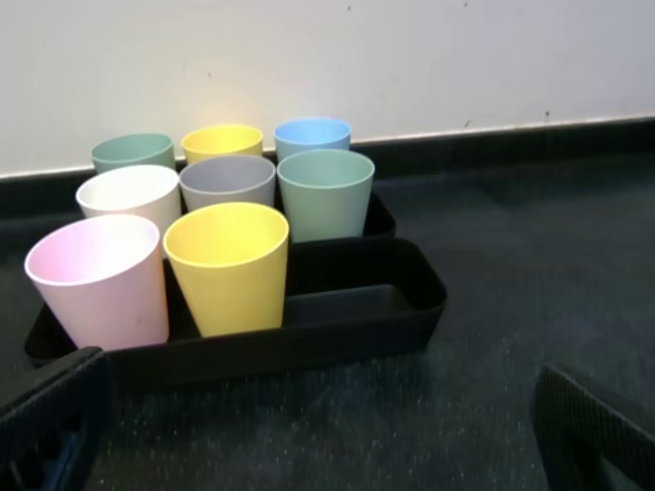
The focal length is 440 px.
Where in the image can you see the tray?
[404, 307]

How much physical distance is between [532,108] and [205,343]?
46.3cm

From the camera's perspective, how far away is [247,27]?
0.41 m

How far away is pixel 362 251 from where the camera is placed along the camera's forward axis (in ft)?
1.09

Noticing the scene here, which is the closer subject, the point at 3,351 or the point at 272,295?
the point at 272,295

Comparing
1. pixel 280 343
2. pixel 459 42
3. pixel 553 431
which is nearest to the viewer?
pixel 553 431

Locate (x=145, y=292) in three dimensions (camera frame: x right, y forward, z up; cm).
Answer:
(-10.6, 25.1, -2.7)

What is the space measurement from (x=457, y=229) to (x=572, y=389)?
35.2 cm

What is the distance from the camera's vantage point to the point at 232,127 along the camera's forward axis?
414 millimetres

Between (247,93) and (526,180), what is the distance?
1.065 feet

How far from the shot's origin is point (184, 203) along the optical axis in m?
0.35

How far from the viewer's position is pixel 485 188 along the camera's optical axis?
0.50 m

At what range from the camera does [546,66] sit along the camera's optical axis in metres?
0.50

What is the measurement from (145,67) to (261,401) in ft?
1.07

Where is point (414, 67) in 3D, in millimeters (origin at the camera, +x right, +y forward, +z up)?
(89, 466, 185)

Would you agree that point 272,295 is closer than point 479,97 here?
Yes

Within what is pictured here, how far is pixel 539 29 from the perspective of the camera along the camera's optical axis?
0.48 metres

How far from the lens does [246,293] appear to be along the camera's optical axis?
250 millimetres
